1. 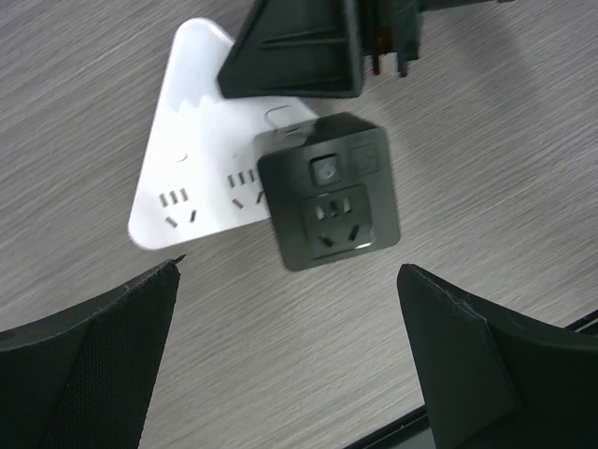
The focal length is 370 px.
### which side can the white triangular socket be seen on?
Left.

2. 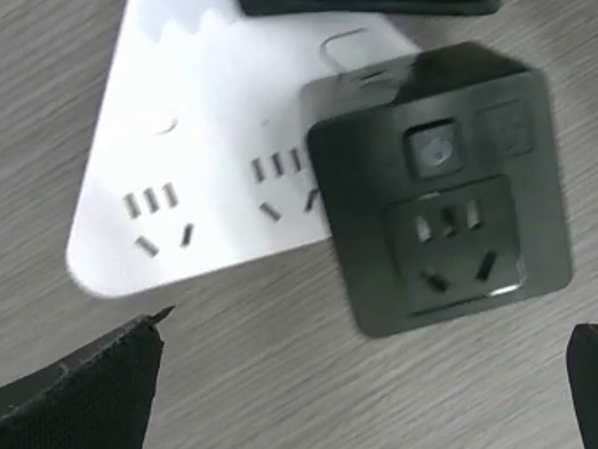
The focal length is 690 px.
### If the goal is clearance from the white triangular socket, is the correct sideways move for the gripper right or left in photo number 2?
Right.

